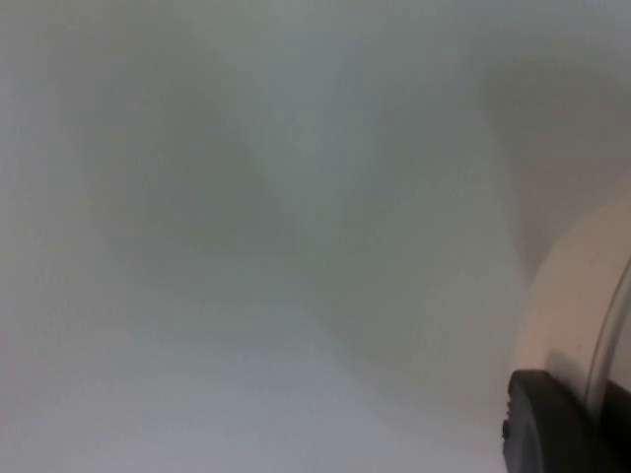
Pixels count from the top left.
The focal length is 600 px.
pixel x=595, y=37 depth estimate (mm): 213
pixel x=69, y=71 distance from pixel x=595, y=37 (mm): 184
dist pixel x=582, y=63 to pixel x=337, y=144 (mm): 90
